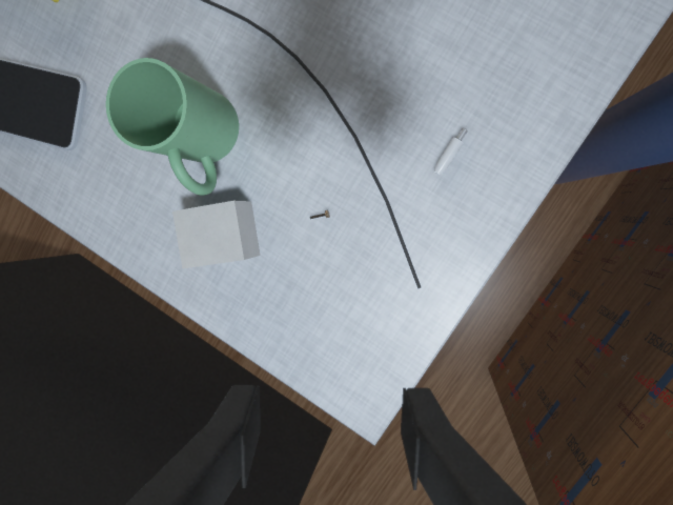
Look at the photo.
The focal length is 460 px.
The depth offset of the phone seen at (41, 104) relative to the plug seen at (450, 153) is 3.0 inches.
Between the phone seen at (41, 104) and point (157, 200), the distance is 6.2 inches.
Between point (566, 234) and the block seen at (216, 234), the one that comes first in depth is the block seen at (216, 234).
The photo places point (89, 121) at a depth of 18.5 inches.
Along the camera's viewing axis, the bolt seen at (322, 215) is 16.8 inches out.
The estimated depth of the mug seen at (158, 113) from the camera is 16.5 inches.
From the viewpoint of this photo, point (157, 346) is 40.0 inches away.
